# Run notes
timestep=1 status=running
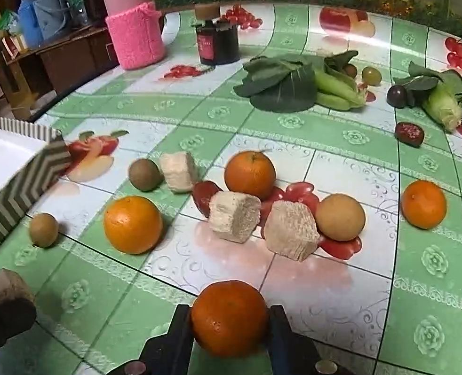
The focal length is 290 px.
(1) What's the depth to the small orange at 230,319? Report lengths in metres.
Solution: 0.10
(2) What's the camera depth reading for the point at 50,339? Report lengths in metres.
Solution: 0.12
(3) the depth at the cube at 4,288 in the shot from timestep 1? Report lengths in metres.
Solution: 0.10
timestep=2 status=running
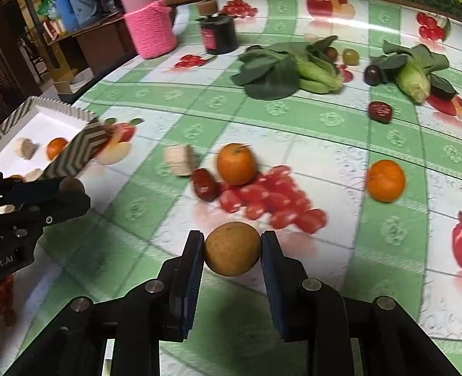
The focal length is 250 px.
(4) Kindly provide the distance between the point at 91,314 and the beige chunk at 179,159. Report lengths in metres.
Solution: 0.15
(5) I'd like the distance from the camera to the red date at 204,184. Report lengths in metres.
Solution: 0.18
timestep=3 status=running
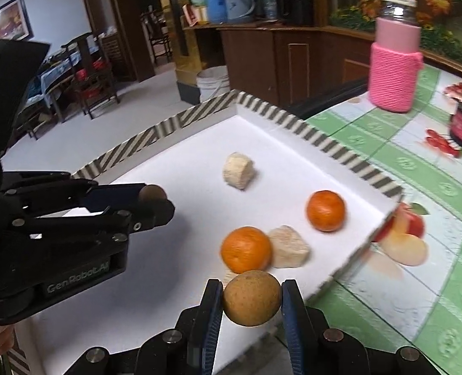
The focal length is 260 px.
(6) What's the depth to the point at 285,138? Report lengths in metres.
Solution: 0.27
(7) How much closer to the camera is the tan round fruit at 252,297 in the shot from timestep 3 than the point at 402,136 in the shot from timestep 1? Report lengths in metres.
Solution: 0.11
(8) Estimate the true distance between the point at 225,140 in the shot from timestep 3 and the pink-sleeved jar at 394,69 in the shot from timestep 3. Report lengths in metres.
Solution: 0.26
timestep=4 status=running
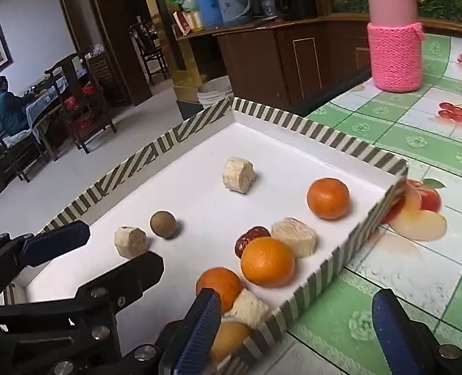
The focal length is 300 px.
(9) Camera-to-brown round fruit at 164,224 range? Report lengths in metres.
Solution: 0.24
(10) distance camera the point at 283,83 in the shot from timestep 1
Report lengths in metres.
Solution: 0.27
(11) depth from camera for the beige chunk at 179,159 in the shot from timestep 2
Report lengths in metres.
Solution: 0.19
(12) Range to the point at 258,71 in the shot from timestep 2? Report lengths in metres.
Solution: 0.27
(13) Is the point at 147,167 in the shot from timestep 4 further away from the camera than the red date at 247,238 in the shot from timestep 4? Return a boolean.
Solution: True
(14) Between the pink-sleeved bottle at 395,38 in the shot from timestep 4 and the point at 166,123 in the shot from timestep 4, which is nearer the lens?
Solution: pink-sleeved bottle at 395,38 in the shot from timestep 4
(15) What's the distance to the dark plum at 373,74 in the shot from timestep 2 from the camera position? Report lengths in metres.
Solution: 0.25
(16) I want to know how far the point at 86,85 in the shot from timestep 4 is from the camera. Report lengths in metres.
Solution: 2.85
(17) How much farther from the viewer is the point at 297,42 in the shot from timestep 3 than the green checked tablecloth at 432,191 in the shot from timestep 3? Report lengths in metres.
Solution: 0.96
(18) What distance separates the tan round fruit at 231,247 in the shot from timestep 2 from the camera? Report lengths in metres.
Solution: 0.11
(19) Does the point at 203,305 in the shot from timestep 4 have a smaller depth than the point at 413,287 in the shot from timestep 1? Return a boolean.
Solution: True
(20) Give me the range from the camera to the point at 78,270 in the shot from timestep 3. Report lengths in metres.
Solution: 0.09
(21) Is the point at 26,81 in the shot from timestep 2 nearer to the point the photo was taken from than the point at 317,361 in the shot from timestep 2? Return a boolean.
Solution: False
